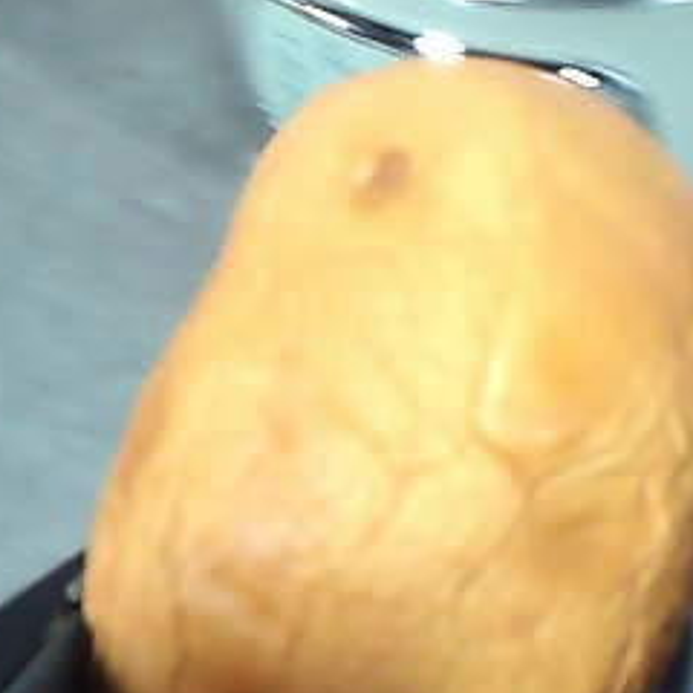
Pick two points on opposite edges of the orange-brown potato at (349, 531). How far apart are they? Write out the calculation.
Real size ≈ 4.8 cm
Edges: (122, 447), (675, 652)
Size in pixels = √((675 − 122)² + (652 − 447)²) = 590 px
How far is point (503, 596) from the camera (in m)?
0.096
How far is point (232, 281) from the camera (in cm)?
10.7
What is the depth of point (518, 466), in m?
0.096
